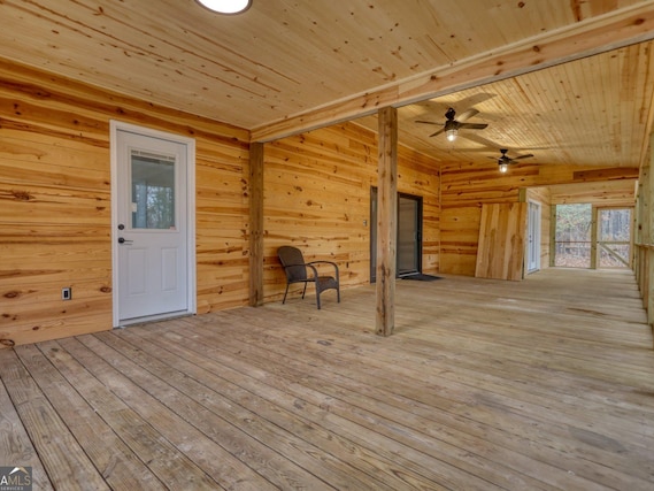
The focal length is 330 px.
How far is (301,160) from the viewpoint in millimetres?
5116

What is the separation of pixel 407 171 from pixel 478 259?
8.50ft

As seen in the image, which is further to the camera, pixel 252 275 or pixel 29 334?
pixel 252 275

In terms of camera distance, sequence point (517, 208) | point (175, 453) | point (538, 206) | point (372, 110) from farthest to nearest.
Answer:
1. point (538, 206)
2. point (517, 208)
3. point (372, 110)
4. point (175, 453)

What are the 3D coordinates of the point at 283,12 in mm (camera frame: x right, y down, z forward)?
(-279, -1484, 2120)

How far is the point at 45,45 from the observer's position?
8.25 ft

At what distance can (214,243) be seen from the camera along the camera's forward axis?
4.16 meters

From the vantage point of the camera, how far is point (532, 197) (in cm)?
850

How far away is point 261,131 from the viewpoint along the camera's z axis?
4322 mm

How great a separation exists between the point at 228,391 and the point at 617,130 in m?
5.81

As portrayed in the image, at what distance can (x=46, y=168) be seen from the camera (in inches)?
116

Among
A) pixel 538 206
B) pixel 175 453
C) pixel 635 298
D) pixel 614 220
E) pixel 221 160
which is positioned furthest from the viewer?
pixel 614 220

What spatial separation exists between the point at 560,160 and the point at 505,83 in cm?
423

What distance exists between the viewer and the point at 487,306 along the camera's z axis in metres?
4.42

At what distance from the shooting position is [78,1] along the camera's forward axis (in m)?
2.03

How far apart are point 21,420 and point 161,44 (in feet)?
8.26

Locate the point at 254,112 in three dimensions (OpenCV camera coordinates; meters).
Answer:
(-0.84, -1.54, 3.85)

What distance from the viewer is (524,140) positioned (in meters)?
5.52

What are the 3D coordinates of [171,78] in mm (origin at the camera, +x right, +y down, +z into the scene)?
(-1410, -1513, 3024)

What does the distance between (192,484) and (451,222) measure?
26.0ft

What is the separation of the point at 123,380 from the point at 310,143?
13.4 feet

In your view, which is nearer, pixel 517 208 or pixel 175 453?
pixel 175 453
